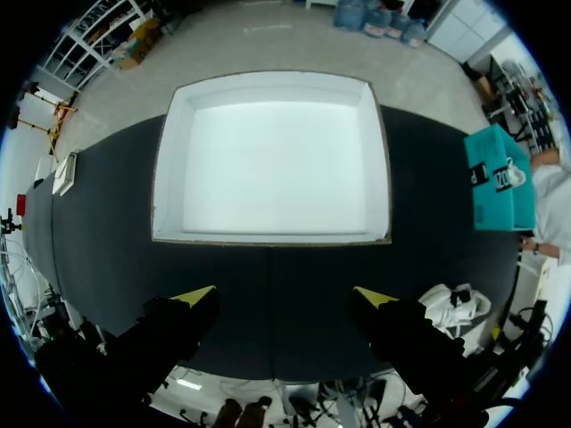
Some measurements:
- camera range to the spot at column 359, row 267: 35.0 cm
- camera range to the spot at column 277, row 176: 35.2 cm
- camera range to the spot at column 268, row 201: 35.1 cm
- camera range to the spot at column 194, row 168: 35.3 cm
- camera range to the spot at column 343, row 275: 35.0 cm
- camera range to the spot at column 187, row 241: 25.1 cm
